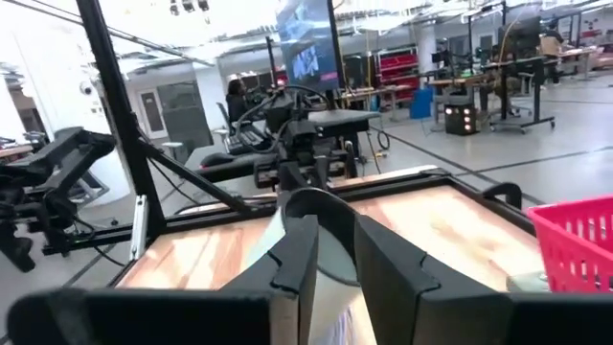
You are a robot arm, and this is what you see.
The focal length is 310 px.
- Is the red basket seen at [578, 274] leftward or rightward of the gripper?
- I'm going with right.
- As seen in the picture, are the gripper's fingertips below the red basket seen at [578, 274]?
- No.
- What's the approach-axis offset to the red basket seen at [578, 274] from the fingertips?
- 3.9 cm along the approach axis.
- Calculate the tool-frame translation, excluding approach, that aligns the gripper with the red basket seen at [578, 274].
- You'd move 13.4 cm right and 5.2 cm down.
